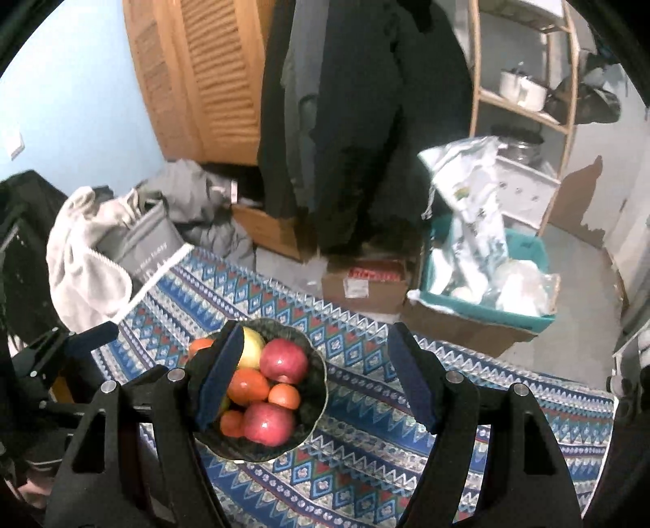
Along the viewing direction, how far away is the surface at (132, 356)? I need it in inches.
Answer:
About 16.1 inches.
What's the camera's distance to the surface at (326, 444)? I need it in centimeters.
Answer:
About 28.5 centimeters.
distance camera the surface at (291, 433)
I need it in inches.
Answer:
About 11.0 inches.
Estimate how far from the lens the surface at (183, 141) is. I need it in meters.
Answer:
About 0.850 meters.
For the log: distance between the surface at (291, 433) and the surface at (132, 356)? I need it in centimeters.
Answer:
About 38.7 centimeters.
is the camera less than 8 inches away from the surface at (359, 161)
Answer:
Nope.
